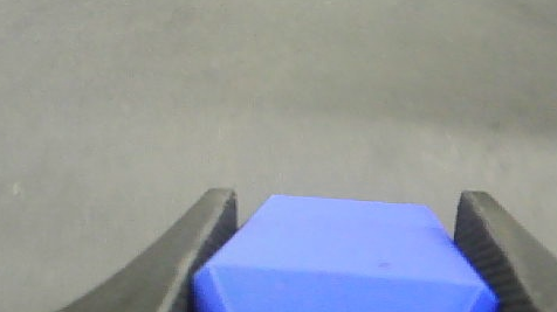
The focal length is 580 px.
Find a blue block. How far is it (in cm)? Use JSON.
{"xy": [338, 293], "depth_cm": 8.9}
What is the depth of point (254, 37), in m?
0.69
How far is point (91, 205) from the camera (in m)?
0.52
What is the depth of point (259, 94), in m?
0.62
